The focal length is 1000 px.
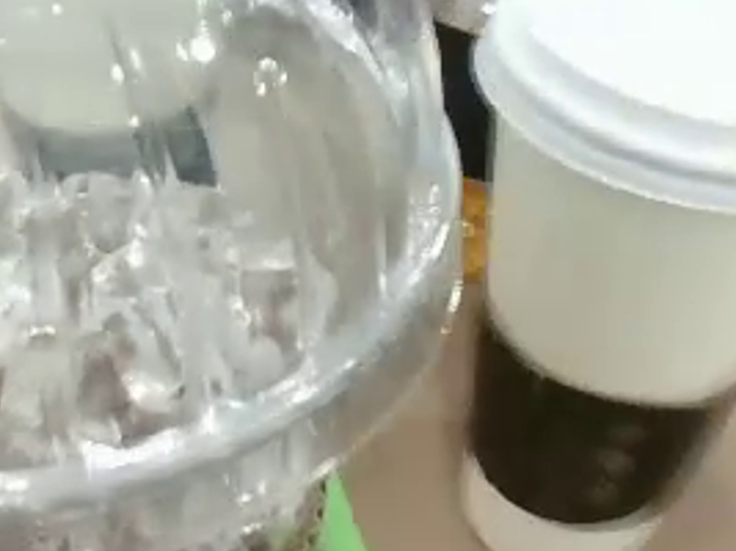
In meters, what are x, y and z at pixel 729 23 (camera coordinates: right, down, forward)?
(0.075, -0.049, 0.190)

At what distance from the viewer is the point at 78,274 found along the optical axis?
0.072 meters

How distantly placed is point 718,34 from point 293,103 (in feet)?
0.446

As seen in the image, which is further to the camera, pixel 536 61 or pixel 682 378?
pixel 682 378

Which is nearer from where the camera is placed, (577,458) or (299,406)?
(299,406)

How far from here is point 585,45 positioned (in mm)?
186

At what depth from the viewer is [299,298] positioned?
0.077 meters

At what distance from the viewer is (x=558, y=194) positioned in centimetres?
19.4

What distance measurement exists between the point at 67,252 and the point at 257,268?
1.5 cm

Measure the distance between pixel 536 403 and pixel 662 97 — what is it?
89 mm

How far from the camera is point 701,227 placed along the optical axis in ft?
0.591

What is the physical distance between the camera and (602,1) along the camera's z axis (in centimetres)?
19.8

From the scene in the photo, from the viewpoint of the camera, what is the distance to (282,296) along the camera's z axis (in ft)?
0.250

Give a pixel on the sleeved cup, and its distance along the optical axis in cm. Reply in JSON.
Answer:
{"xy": [673, 227], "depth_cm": 18.2}

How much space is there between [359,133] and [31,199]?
27 mm

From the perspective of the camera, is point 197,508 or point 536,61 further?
point 536,61

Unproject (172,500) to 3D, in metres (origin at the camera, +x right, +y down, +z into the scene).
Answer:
(-0.014, 0.016, 0.069)

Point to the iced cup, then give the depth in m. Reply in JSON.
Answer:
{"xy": [15, 199], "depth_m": 0.072}

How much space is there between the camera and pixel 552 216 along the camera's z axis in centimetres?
20.0
